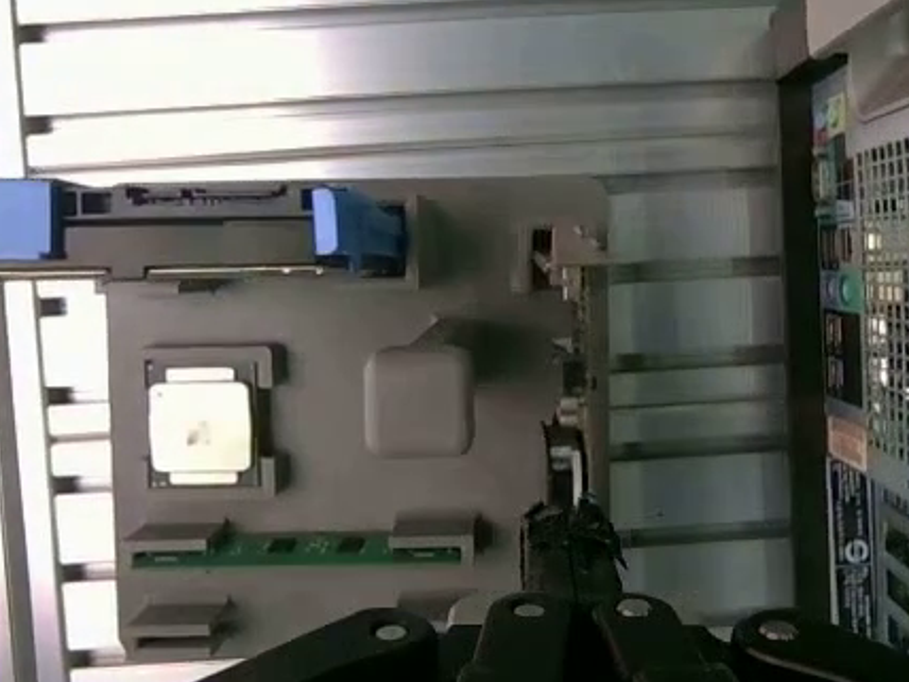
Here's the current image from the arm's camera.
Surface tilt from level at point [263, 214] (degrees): 13
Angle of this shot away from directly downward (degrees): 7
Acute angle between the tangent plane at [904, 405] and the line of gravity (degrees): 1
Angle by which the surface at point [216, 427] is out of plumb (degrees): 88
